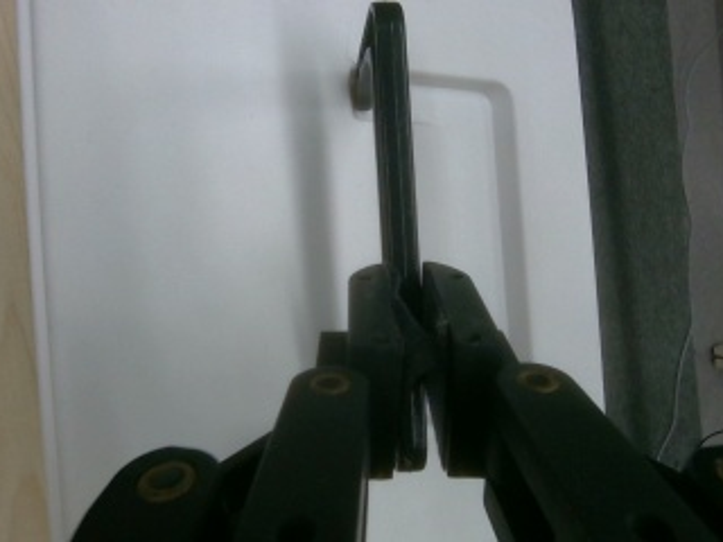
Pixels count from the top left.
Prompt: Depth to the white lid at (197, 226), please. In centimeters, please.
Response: Roughly 27.5 centimetres.

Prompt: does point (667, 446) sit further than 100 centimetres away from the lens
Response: yes

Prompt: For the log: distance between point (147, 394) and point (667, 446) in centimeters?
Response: Close to 173.7 centimetres.

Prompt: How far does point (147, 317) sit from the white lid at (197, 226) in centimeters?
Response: About 5.6 centimetres apart.

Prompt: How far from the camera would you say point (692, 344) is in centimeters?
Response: Roughly 156.8 centimetres from the viewpoint.

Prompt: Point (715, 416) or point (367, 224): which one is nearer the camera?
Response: Point (367, 224), I think.

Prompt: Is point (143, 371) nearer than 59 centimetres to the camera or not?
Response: yes

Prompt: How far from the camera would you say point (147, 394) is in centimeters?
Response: Point (147, 394) sits about 26.6 centimetres away.

